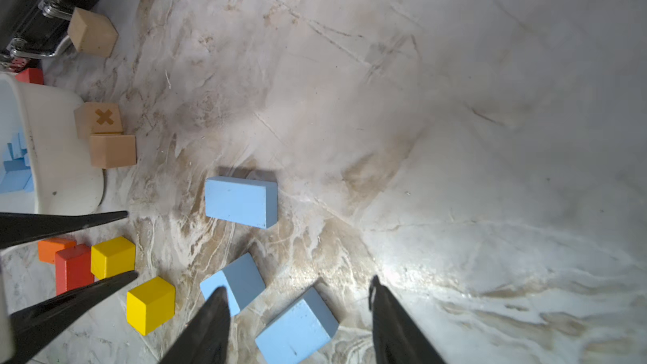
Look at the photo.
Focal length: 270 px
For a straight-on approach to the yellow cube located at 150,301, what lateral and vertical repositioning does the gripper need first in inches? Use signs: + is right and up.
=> -5.4, -5.4
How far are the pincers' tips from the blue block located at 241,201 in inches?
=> 4.4
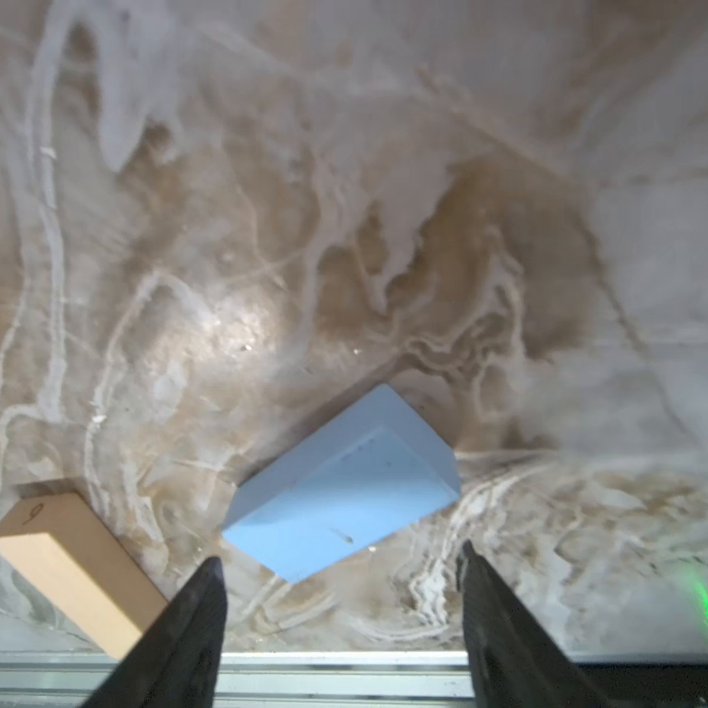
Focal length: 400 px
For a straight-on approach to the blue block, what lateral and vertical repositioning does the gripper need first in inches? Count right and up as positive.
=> 0.2, 0.9
